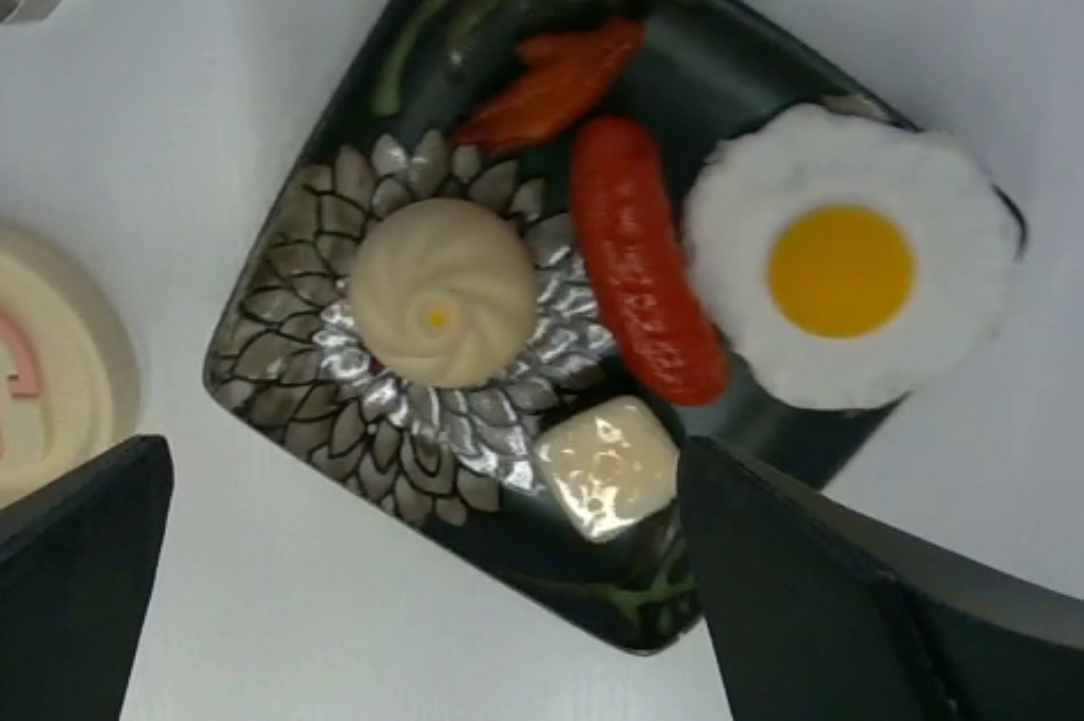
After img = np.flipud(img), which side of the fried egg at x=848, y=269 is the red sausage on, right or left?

Left.

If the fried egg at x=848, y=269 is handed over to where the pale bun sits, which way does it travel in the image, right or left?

Left.

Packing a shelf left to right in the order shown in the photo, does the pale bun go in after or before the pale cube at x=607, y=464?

Before.

